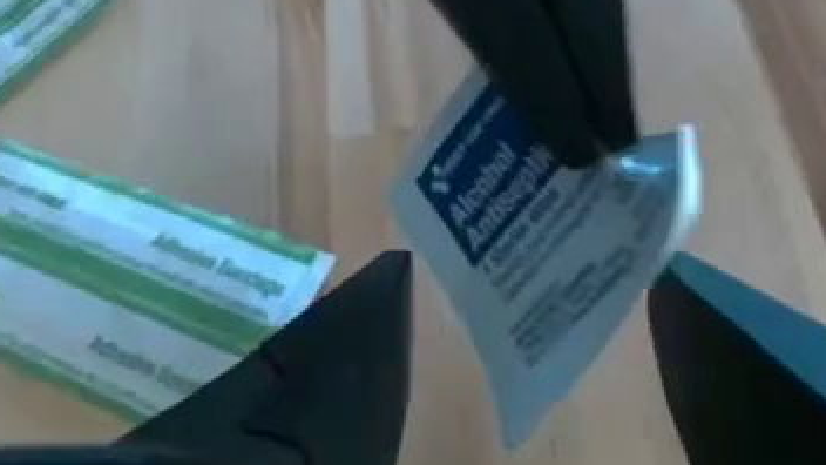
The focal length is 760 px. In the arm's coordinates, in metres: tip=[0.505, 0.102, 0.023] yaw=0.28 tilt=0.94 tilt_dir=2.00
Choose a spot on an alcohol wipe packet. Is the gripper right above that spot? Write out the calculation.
Alcohol wipe packet: pixel (545, 247)
Spot straight below the gripper: (544, 279)
Gap right in the picture ≈ 0.001 m
Gap up in the picture ≈ 0.001 m
Picture right, in the arm's axes = (cos(yaw), sin(yaw)) = (cos(0.28), sin(0.28)) = (0.961, 0.276)
Picture up, in the arm's axes = (-sin(yaw), cos(yaw)) = (-0.276, 0.961)
Move = gap right · picture right + gap up · picture up = 0.001 · (0.961, 0.276) + 0.001 · (-0.276, 0.961) = (0.001, 0.001) m
New position = tip + move = (0.505, 0.102) + (0.001, 0.001) = (0.506, 0.103) m
Distance to move = √(0.001² + 0.001²) = 0.001 m
Lined up (within 0.02 m)? 0.001 < 0.02, so yes
